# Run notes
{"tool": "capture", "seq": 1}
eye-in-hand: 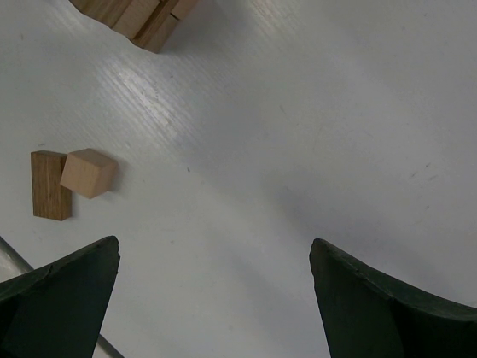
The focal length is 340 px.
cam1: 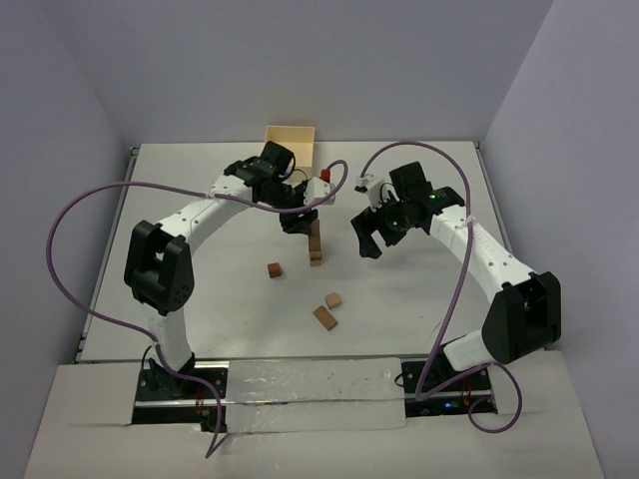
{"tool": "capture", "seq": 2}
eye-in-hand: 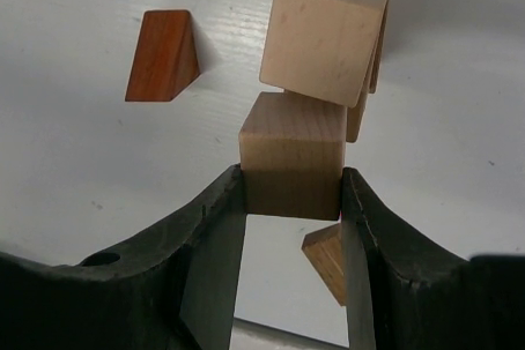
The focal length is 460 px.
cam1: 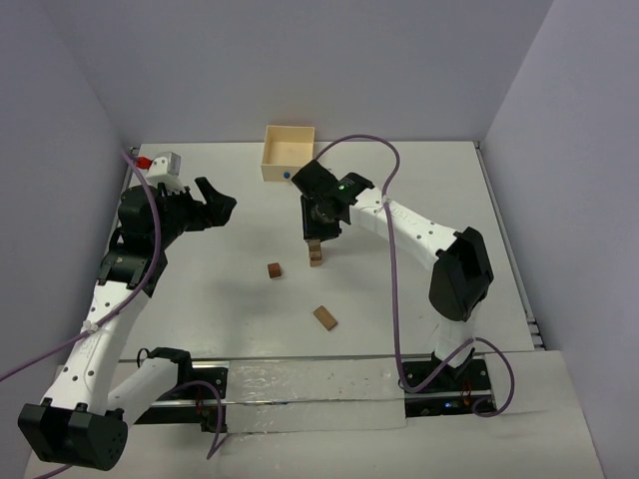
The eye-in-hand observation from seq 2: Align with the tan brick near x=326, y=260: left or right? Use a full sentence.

The tan brick near x=326, y=260 is positioned to the gripper's right.

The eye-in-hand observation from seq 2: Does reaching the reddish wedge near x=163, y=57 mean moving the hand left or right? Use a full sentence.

Relative to the gripper, the reddish wedge near x=163, y=57 is on the left.

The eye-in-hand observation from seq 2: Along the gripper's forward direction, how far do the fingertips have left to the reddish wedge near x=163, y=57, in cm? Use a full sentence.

Looking down the gripper's axis, the fingertips are behind the reddish wedge near x=163, y=57 by 11.5 centimeters.

